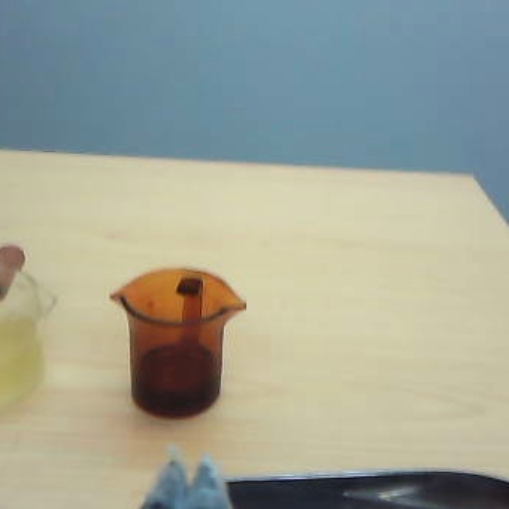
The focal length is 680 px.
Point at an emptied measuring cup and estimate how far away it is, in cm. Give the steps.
Position in the image: (178, 308)
Edge pixels: (171, 269), (201, 409)
Span in pixels = √((201 − 171)² + (409 − 269)²) = 143 px
Actual span ≈ 8.0 cm
Distance = focal length × actual span ÷ span in pixels = 680 × 8.0 ÷ 143 = 38.0 cm
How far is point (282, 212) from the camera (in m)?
0.63
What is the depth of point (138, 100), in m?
1.81
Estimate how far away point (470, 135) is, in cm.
191.1
